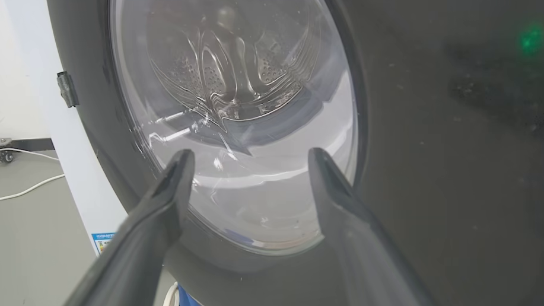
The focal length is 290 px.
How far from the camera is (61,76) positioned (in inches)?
14.01

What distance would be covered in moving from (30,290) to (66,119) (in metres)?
0.446

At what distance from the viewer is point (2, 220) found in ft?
2.461

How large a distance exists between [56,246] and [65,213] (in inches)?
4.86

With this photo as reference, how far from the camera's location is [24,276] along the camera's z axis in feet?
2.031

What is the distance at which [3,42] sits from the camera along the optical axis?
2.662ft

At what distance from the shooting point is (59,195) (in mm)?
842

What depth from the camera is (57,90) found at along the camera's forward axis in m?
0.389

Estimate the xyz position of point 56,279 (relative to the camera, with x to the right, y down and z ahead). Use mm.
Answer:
(-480, 283, 618)

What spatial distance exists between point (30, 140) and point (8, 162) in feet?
0.346

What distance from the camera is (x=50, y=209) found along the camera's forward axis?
0.795 metres

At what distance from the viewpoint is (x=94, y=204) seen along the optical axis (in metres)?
0.511

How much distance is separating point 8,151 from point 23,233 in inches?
17.83

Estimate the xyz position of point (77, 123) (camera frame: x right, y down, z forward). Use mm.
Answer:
(-295, -44, 420)

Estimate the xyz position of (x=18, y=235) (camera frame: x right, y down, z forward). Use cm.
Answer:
(-65.9, 21.7, 71.0)

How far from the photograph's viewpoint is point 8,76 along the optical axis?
2.865 ft
